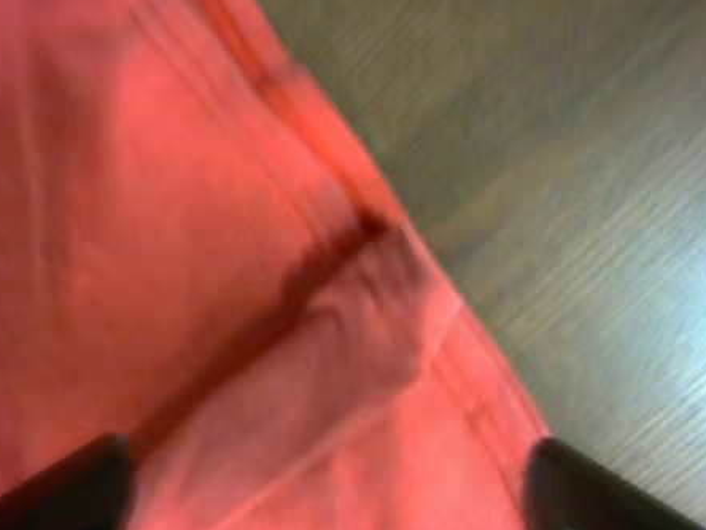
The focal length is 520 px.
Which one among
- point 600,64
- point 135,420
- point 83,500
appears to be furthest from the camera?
point 135,420

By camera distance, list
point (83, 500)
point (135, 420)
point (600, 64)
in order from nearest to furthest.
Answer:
point (83, 500) < point (600, 64) < point (135, 420)

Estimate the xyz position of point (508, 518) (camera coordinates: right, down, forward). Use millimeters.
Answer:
(46, 75, 154)

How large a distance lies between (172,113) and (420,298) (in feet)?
0.313

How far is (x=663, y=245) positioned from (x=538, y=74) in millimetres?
58

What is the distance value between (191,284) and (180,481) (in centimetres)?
6.5

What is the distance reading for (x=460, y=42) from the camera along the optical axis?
0.481 ft

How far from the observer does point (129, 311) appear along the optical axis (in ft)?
0.560

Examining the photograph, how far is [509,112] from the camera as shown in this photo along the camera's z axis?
0.146 m

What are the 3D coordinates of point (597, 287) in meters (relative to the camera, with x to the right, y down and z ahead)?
(0.068, 0.006, 0.147)

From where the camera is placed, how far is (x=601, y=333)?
0.485 ft

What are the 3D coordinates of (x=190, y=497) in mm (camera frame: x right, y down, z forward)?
(-53, 76, 165)

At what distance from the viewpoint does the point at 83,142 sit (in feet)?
0.543

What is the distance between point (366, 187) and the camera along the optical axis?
0.152m

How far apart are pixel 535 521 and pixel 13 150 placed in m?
0.188

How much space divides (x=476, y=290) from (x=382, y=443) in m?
0.053

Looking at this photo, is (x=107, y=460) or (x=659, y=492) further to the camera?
(x=659, y=492)

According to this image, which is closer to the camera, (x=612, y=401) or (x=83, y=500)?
(x=83, y=500)

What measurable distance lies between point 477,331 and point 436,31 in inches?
3.40

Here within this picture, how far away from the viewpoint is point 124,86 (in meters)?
0.160

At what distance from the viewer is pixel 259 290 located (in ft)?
0.532

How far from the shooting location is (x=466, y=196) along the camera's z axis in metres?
0.149
